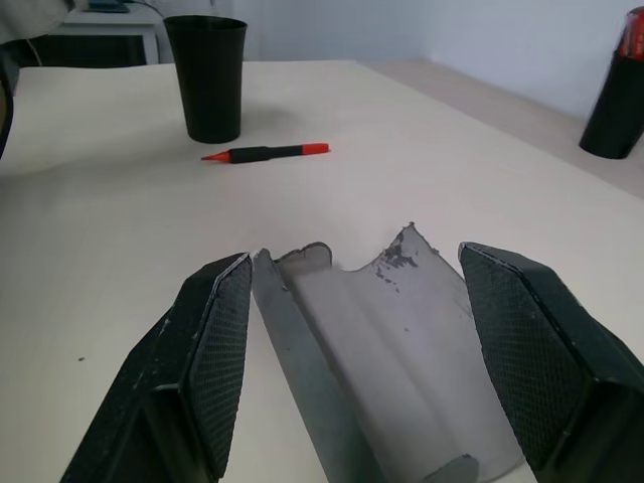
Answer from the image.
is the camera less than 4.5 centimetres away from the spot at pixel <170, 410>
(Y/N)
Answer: N
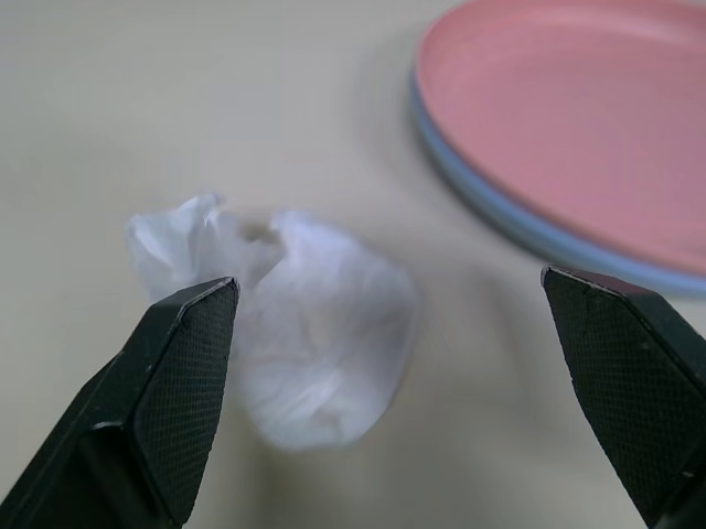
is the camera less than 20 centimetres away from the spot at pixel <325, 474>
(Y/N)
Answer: Y
